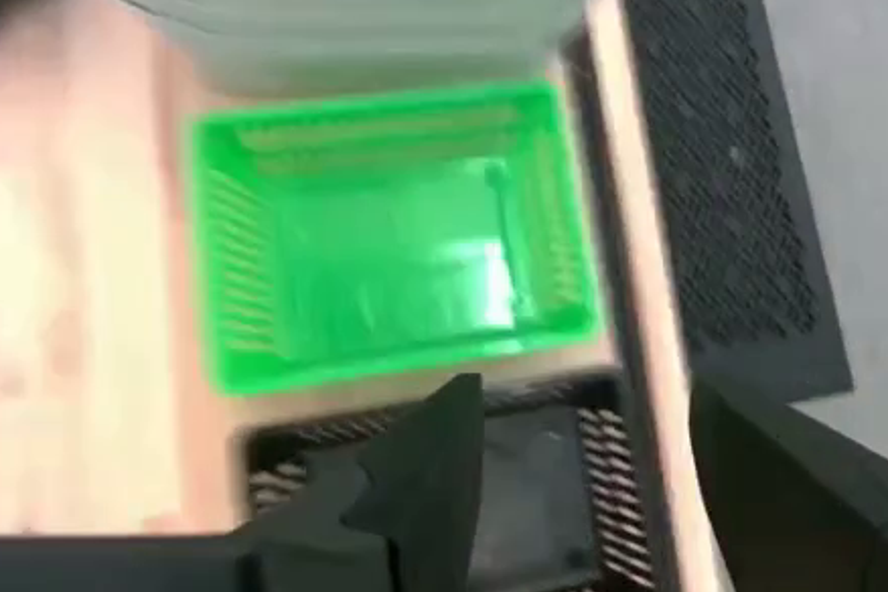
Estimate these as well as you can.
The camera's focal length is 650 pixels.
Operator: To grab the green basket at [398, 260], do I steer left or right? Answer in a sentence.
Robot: For alignment with the green basket at [398, 260], the direction of travel is left.
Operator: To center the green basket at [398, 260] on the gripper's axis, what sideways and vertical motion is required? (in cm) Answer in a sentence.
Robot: To line the gripper up with the green basket at [398, 260] in its own frame, it should move 7.3 cm left and 5.0 cm down.
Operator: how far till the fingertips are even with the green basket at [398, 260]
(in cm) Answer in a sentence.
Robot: The remaining forward travel before the fingers are even with the green basket at [398, 260] is 22.3 cm.
